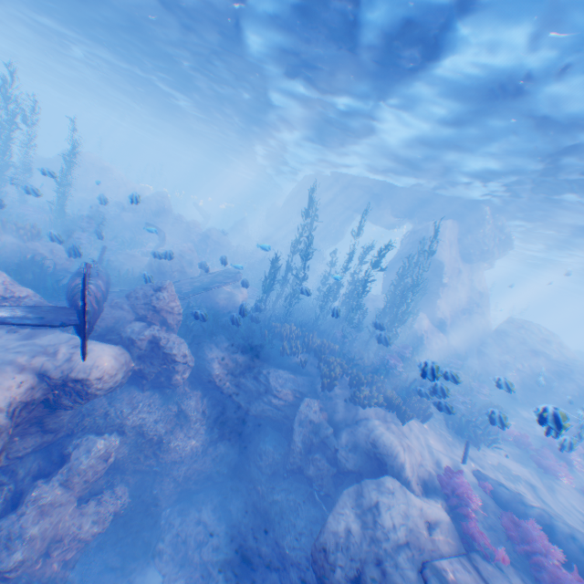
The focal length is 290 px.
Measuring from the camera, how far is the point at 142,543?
10922 mm

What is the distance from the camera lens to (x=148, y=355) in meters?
9.19

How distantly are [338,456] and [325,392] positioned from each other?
233cm

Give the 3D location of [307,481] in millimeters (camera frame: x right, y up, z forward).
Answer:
(551, -6530, 10070)

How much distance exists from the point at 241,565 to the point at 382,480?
649cm

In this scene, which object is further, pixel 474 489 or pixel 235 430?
pixel 235 430

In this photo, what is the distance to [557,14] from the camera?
712 cm

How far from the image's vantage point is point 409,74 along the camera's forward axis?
11273mm

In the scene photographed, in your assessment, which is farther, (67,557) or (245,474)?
(245,474)

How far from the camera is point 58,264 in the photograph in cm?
1358

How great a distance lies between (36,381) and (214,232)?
68.4 ft

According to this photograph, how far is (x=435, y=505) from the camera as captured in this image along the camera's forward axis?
798 centimetres

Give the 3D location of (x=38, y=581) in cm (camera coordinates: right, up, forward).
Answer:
(-617, -705, 711)

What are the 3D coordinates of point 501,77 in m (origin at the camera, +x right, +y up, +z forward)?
(6.96, 7.14, 9.70)

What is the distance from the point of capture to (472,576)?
5852mm

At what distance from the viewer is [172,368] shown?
9.88 metres

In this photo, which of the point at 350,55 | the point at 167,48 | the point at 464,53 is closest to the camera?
the point at 464,53

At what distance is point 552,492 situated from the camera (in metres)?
11.2

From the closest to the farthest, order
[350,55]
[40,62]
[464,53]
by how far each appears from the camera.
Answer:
[464,53] < [350,55] < [40,62]

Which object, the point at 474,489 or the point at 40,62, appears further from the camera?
the point at 40,62

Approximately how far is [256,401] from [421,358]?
13292 mm

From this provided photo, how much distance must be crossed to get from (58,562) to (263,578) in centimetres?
611

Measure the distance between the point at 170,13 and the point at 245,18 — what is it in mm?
4336
